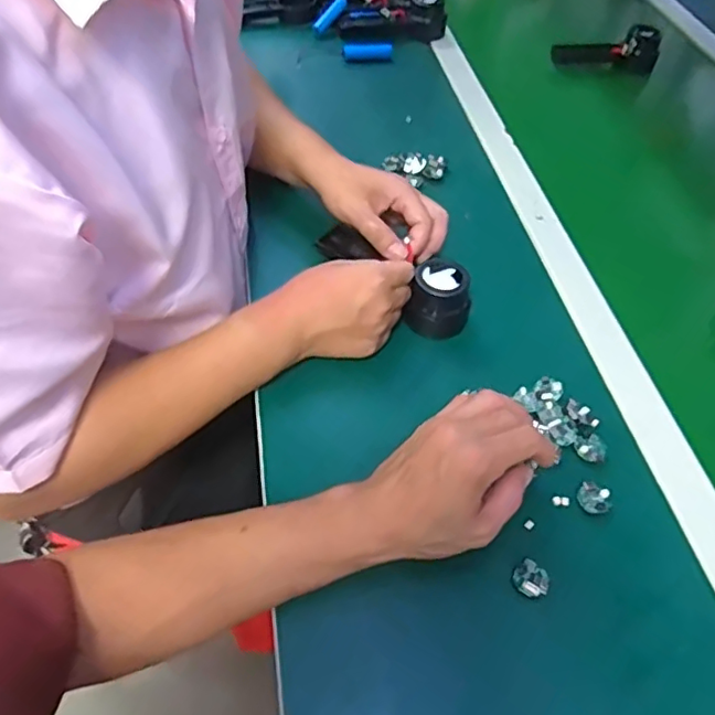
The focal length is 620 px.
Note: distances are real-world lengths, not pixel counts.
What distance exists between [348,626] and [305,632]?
2.8 centimetres

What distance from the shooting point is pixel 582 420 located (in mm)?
506

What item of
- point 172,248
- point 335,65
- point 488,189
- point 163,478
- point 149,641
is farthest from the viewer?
point 335,65

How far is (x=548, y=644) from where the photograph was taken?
1.314 ft

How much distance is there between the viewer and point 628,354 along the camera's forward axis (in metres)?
0.561

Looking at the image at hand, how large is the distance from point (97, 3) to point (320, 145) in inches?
11.46

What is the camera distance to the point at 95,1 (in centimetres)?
32.6

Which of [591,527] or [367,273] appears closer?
[591,527]

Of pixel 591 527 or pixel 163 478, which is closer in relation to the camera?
pixel 591 527

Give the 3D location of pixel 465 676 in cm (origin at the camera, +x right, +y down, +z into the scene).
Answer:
(6.6, 19.7, 38.4)

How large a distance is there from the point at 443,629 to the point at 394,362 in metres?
0.227

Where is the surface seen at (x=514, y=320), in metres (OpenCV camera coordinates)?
(0.146, -0.034, 0.577)

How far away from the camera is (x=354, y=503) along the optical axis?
39.7 centimetres

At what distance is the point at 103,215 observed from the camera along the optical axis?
368 millimetres

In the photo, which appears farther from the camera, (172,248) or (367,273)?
(367,273)

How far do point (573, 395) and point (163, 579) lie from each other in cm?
34.8

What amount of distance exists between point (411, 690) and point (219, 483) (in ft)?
0.953

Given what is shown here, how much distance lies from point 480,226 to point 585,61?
43.0cm

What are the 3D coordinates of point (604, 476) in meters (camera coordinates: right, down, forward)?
(0.189, 0.091, 0.477)

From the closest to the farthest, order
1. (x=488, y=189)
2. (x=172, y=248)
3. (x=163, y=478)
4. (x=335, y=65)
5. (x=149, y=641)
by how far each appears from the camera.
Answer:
(x=149, y=641), (x=172, y=248), (x=163, y=478), (x=488, y=189), (x=335, y=65)

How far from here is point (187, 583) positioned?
0.366 metres

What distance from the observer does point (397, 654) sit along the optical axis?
0.389 meters

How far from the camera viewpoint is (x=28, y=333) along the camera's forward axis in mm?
344
